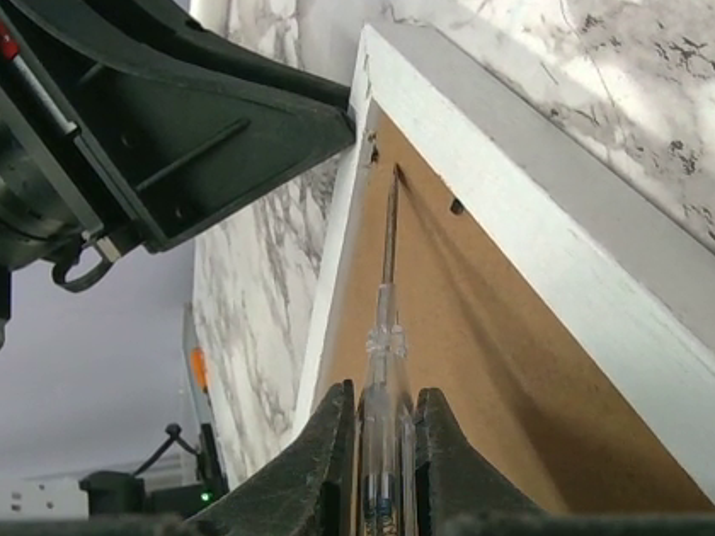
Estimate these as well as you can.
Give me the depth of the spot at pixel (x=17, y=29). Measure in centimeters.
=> 23.0
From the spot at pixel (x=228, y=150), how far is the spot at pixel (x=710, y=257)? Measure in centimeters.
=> 16.7
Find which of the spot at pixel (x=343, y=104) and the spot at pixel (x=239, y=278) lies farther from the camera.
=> spot at pixel (x=239, y=278)
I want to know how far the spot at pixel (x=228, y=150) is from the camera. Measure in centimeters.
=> 23.8
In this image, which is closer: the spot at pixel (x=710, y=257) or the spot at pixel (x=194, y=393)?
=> spot at pixel (x=710, y=257)
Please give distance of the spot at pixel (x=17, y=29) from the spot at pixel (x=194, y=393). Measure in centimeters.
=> 64.5
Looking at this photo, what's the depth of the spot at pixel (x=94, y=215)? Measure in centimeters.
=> 24.8
